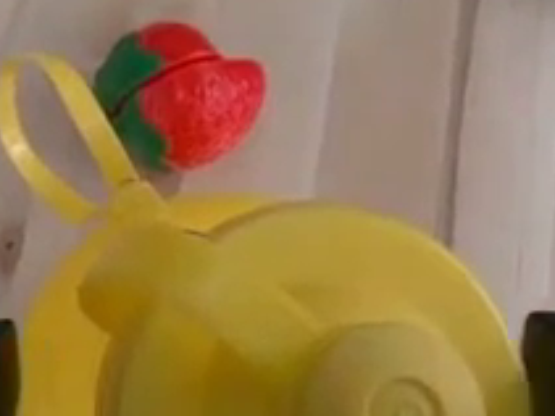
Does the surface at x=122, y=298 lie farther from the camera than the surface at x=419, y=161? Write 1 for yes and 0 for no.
0

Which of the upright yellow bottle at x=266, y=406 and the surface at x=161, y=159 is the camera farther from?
surface at x=161, y=159

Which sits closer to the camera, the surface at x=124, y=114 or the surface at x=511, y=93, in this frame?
surface at x=124, y=114

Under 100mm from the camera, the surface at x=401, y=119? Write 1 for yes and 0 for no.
0

